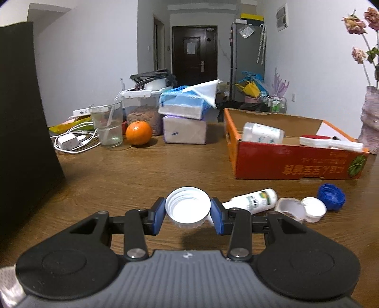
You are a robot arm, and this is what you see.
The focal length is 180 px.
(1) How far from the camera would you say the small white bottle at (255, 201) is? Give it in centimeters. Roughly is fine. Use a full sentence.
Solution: The z-distance from the camera to the small white bottle at (255, 201) is 21 centimetres.
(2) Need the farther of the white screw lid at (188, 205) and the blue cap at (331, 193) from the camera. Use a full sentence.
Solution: In this photo, of the white screw lid at (188, 205) and the blue cap at (331, 193), the more distant one is the blue cap.
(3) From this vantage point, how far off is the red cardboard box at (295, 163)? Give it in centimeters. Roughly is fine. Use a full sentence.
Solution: From where the picture was taken, the red cardboard box at (295, 163) is about 26 centimetres away.
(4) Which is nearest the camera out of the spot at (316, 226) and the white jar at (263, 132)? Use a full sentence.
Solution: Between the spot at (316, 226) and the white jar at (263, 132), the lens is nearest to the spot at (316, 226).
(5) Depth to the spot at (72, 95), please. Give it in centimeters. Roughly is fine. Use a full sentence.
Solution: Seen from the camera, the spot at (72, 95) lies at a depth of 249 centimetres.
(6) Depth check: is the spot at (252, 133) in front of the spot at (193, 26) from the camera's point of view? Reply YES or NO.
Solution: YES
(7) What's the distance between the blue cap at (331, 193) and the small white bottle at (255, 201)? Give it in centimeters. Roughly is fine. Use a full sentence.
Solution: distance from the blue cap at (331, 193) to the small white bottle at (255, 201) is roughly 16 centimetres
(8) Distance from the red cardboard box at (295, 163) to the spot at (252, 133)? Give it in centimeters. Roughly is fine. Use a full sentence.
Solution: The actual distance between the spot at (252, 133) and the red cardboard box at (295, 163) is close to 11 centimetres.
